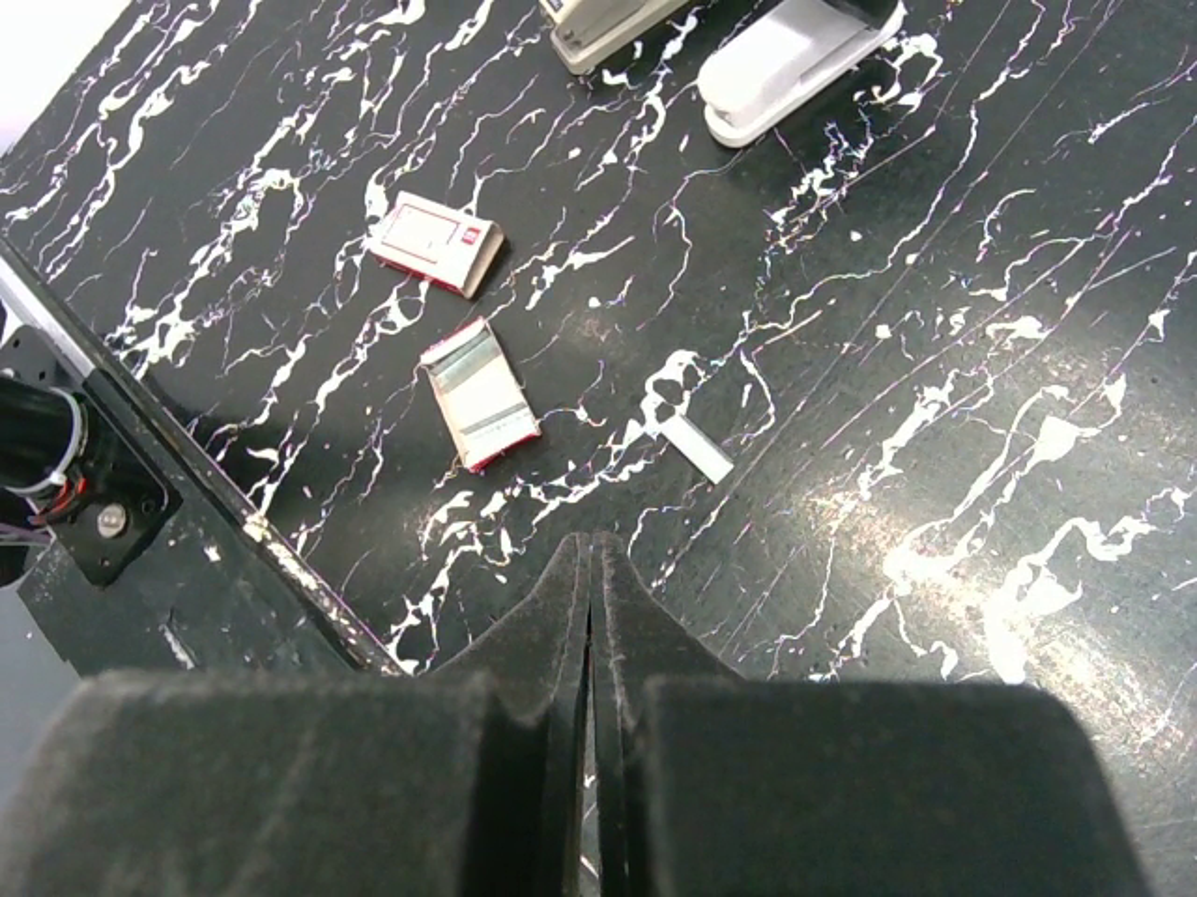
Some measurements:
**Question:** I'd like to know the width of the small red-and-white box at (425,238). (Unit: centimeters)
**Answer:** About 4.0 cm, judging by the image.

**Question:** If you measured from the camera, would the small red-and-white box at (425,238) or the stapler at (808,42) be closer?
**Answer:** The stapler, by the look of it.

